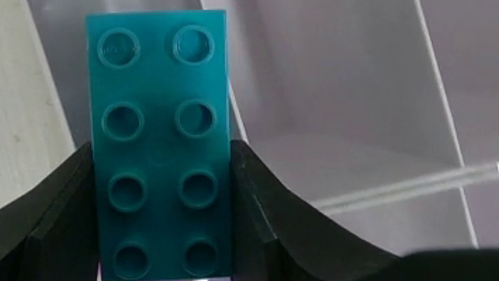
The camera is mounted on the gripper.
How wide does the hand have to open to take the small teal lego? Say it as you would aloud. Three centimetres
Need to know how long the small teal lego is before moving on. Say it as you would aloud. Six centimetres
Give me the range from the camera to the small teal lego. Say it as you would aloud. Twelve centimetres
